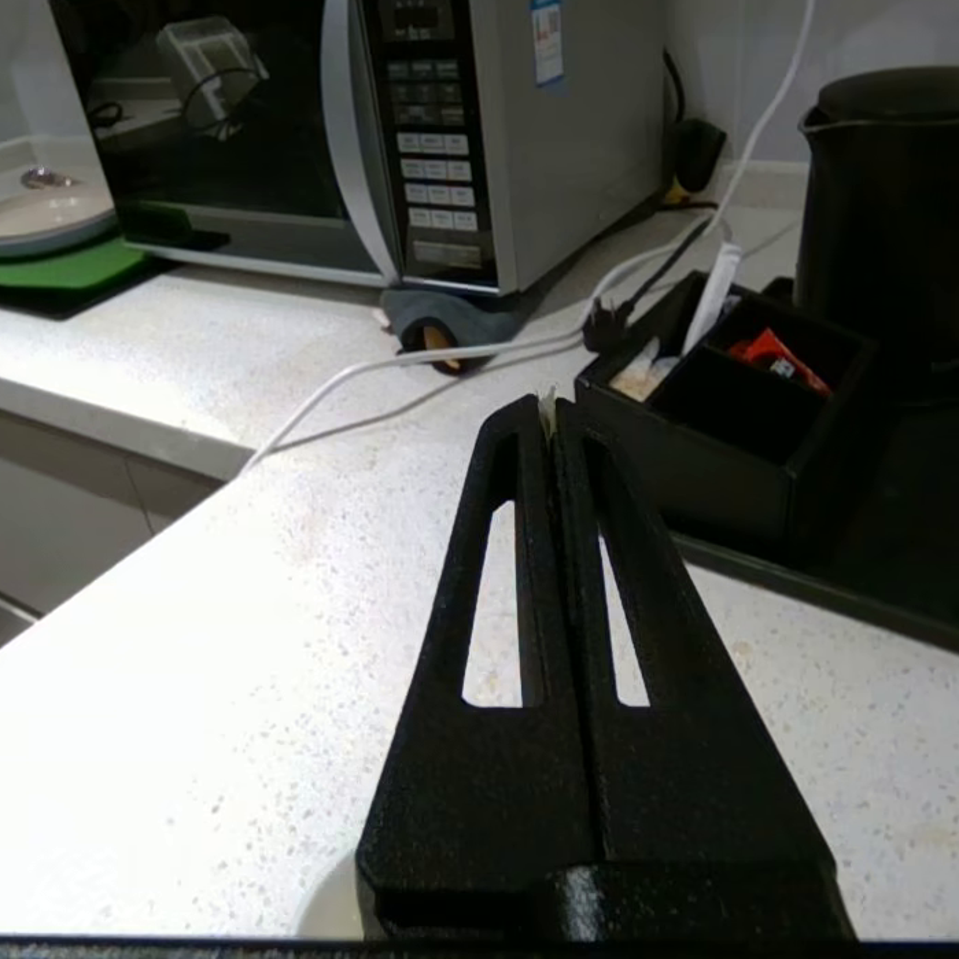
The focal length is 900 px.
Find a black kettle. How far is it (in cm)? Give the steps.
Location: (915, 131)
Edge pixels: (938, 398), (949, 67)
Span in the image = sqrt((949 - 938)^2 + (398 - 67)^2) = 331 px
True span: about 19.5 cm
Depth = focal length * true span / span in the image = 900 * 19.5 / 331 = 53.0 cm
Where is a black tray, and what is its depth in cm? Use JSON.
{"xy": [922, 570], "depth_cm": 44.6}
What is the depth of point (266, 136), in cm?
75.6
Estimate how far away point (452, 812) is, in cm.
7.0
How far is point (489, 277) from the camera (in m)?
0.715
